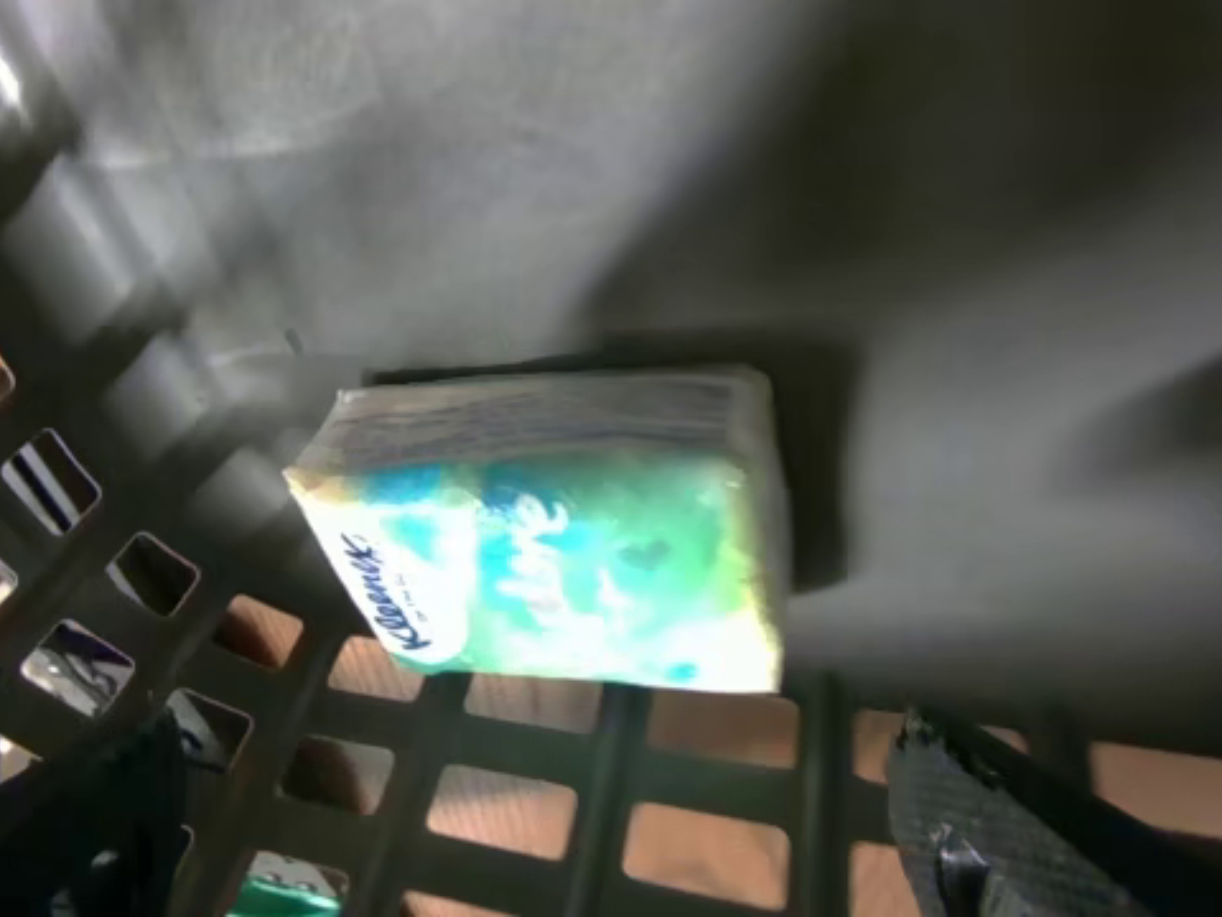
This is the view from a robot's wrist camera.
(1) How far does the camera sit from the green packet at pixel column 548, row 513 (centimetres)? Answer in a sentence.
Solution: The green packet at pixel column 548, row 513 is at a depth of 12.0 cm.
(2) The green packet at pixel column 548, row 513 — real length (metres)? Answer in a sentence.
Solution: The estimate for the length of the green packet at pixel column 548, row 513 is 0.074 m.
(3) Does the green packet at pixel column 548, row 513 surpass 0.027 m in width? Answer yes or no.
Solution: yes
